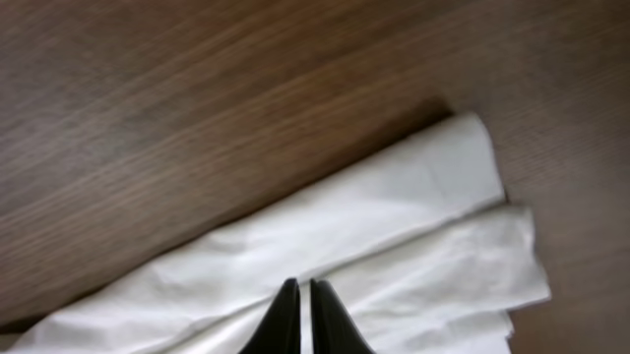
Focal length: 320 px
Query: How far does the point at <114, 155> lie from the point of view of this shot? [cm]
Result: 13.7 cm
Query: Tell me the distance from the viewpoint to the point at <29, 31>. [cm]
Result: 11.7 cm
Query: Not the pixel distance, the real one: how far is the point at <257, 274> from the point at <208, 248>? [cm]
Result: 2.8 cm
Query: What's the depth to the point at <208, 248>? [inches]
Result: 6.1 in
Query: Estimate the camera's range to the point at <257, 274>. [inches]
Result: 6.4 in
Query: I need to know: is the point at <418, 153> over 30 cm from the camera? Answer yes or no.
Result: no
